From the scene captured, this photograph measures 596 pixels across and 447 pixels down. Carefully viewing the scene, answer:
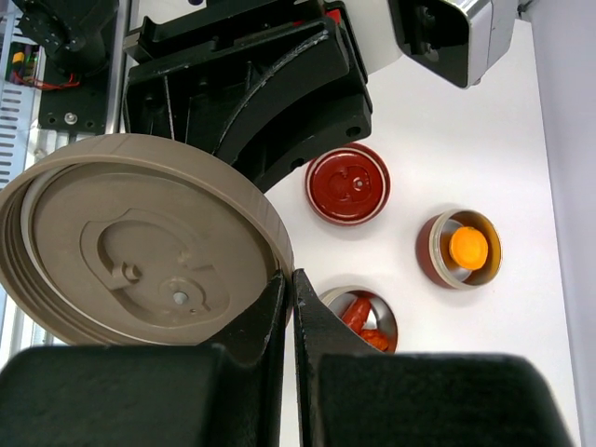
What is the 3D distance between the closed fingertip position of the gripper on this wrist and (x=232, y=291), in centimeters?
2.5

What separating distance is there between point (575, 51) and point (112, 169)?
0.779 m

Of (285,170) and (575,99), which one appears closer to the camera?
(285,170)

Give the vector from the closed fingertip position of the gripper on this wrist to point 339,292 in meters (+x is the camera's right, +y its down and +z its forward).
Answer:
(0.055, 0.061, 0.301)

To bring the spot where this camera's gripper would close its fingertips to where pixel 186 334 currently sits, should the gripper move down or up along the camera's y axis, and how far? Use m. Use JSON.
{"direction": "down", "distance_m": 0.031}

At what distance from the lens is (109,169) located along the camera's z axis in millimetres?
123

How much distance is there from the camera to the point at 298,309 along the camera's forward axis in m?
0.100

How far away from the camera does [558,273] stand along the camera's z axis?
2.010 feet

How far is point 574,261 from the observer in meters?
0.597

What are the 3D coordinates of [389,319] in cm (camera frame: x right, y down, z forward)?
(11.7, 11.9, 46.6)

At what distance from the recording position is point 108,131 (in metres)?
0.445

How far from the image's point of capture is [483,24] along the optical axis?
0.422 feet

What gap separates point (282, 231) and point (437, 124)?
0.540 m

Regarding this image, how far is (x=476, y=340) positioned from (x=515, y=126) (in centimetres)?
38.2

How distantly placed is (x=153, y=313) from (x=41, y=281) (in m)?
0.048

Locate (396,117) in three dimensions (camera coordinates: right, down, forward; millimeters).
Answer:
(155, -172, 574)

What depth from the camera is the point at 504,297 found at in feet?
1.883

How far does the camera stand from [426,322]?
52.9 centimetres

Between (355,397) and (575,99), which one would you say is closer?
(355,397)

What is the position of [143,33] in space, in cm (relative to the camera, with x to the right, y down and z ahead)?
(-6.7, -8.5, 15.8)

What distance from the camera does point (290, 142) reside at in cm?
17.7

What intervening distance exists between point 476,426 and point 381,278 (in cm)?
50.5

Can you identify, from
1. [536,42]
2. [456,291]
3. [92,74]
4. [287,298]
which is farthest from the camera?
[536,42]

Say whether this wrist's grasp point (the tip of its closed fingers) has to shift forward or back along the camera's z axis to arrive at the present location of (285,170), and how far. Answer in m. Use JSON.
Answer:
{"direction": "forward", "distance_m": 0.037}

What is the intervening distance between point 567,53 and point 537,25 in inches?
4.00

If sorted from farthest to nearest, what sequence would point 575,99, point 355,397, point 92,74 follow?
point 575,99 > point 92,74 > point 355,397

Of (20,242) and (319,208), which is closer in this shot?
(20,242)
